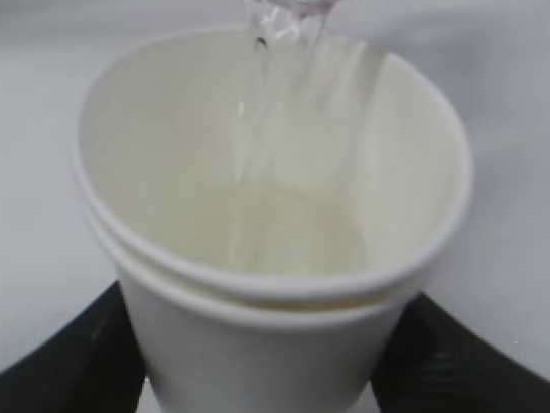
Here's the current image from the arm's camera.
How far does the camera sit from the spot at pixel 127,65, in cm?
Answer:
9.8 centimetres
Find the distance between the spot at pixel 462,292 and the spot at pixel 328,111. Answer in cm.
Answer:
11.7 centimetres
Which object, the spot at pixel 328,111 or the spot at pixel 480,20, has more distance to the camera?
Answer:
the spot at pixel 480,20
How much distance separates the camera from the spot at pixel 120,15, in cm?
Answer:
36.3 centimetres
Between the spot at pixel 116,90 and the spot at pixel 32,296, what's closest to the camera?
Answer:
the spot at pixel 116,90
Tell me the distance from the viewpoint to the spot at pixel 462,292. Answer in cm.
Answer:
20.0 centimetres
